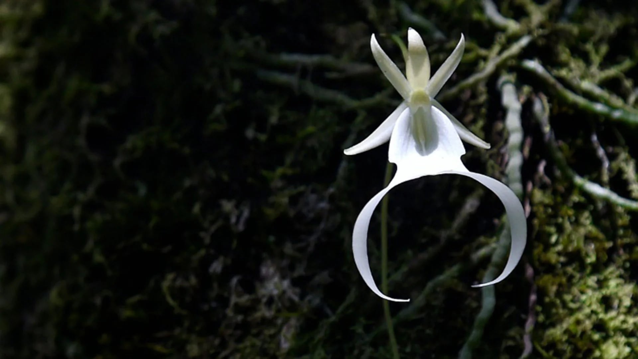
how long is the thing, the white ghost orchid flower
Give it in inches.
About 3 inches.
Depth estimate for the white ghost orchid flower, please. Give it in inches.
About 11 inches.
